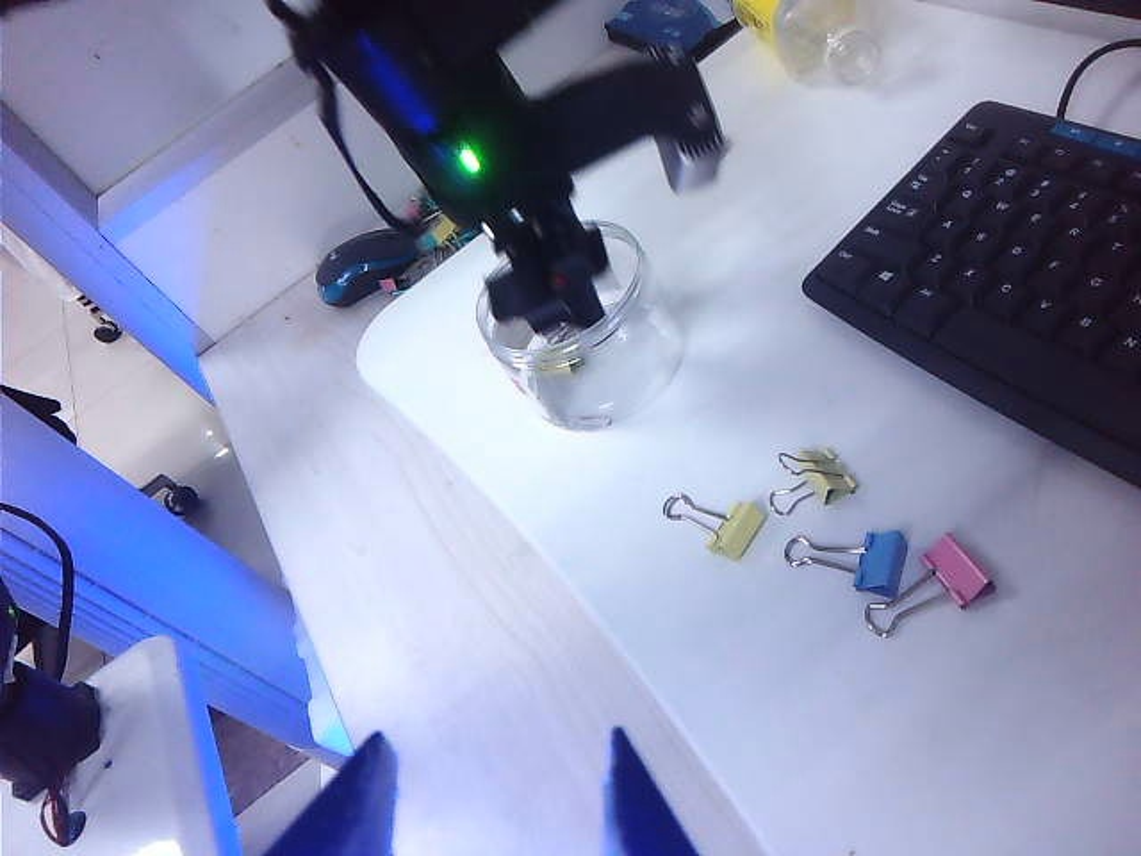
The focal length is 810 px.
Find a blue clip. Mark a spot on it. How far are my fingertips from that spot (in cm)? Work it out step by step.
Where the fingertips would meet: pixel (505, 741), depth ≈ 9.6 cm
Blue clip: pixel (881, 553), depth ≈ 33.6 cm
Ahead = object depth - fingertip depth = 33.6 - 9.6 = 24.0 cm
Right of the fingertips ≈ 13.3 cm
Down from the fingertips ≈ 1.6 cm
Straight-line distance = sqrt(ahead^2 + right^2 + down^2) = sqrt(24.0^2 + 13.3^2 + 1.6^2) = 27.5 cm
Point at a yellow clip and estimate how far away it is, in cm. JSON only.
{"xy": [735, 534], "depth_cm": 37.1}
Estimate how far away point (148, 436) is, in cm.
219.4
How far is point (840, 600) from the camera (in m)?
0.340
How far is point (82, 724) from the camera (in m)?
0.514
